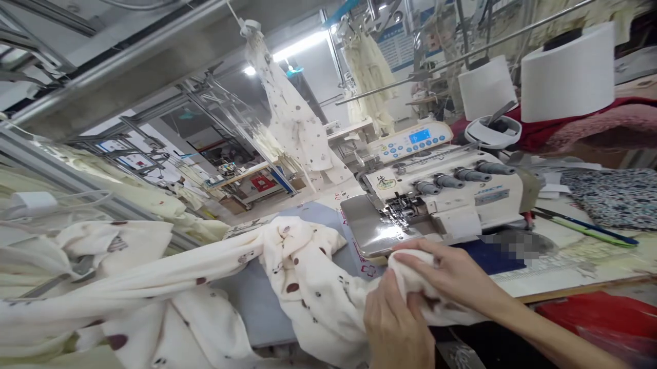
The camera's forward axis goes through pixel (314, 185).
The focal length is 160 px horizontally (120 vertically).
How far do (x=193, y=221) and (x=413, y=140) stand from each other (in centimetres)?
94.3

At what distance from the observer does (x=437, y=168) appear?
0.913 feet

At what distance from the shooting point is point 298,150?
3.685ft

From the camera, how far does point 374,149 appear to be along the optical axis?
1.104 feet

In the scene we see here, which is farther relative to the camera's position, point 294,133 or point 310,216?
point 294,133

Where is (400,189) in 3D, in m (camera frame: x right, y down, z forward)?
(0.152, 0.010, 0.285)

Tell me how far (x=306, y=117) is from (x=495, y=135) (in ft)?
2.857

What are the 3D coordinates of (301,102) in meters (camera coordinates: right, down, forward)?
(-0.078, -0.621, 0.914)

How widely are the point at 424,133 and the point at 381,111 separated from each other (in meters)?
1.333

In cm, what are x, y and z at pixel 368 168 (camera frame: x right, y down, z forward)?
(9.3, -3.7, 27.7)

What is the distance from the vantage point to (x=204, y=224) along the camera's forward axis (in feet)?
2.654

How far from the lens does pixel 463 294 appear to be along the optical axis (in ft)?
0.575

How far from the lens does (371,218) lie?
0.371m

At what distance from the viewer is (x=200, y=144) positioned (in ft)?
25.471

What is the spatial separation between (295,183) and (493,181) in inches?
97.31

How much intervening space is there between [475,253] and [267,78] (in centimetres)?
123.3

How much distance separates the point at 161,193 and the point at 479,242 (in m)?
1.062

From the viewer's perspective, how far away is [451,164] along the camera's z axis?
27.3cm

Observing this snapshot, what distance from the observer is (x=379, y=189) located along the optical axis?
287 millimetres
